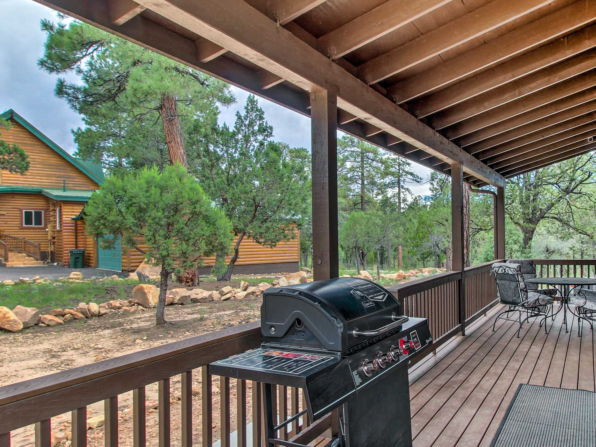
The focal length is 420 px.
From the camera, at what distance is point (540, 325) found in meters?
5.44

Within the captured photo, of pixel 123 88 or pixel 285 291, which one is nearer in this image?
pixel 285 291

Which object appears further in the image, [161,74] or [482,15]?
[161,74]

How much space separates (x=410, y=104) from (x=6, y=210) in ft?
35.1

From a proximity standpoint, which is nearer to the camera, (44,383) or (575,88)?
(44,383)

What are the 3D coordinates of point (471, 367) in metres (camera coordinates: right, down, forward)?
(1.75, 1.45, 3.88)

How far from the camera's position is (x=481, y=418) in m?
2.74

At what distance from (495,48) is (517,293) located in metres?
3.52

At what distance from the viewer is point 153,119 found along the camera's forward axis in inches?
432

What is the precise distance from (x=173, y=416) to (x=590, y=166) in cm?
1530

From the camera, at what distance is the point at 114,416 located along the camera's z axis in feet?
5.25

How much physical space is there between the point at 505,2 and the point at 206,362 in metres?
2.68

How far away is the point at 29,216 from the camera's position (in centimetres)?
1158

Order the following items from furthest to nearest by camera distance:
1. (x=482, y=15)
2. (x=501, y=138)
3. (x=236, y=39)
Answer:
(x=501, y=138)
(x=482, y=15)
(x=236, y=39)

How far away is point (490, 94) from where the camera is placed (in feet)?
13.2

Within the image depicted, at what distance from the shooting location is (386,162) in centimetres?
1781

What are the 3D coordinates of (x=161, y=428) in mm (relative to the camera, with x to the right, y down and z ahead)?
(-541, 852, 1810)

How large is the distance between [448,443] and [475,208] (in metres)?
14.2

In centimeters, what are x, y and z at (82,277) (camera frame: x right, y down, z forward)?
(-467, 124, 1030)

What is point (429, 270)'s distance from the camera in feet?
45.4

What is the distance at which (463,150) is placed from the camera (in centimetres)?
546

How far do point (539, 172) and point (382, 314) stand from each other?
1488 cm

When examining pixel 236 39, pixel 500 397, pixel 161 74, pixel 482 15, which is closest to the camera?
pixel 236 39
